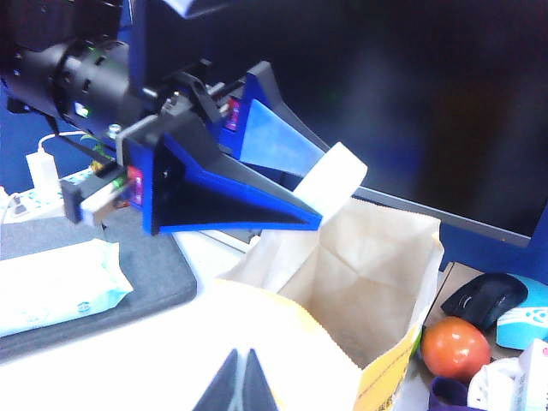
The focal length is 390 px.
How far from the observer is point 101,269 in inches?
21.21

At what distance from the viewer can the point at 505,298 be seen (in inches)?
20.32

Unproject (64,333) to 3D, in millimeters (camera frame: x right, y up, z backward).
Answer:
(-274, -165, -501)

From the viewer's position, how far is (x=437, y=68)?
0.434 metres

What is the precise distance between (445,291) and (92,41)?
0.571 m

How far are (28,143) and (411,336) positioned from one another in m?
0.797

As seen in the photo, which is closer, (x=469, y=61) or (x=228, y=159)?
(x=228, y=159)

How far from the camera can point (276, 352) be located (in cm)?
21.4

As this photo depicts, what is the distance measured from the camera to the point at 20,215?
0.691 metres

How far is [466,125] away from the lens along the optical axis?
0.440 m

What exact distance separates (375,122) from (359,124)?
2.2 cm

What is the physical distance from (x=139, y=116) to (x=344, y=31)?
35.8 centimetres

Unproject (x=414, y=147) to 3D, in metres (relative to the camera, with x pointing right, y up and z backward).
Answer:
(0.167, 0.070, -0.481)

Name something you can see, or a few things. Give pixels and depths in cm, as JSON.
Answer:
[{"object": "bag", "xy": [390, 364], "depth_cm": 19.8}, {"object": "tape", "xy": [330, 181], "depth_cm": 19.5}]

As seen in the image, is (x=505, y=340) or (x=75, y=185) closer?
(x=75, y=185)

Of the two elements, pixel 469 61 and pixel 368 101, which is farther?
pixel 368 101

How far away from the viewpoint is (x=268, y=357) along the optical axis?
220mm

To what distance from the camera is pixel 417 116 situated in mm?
465
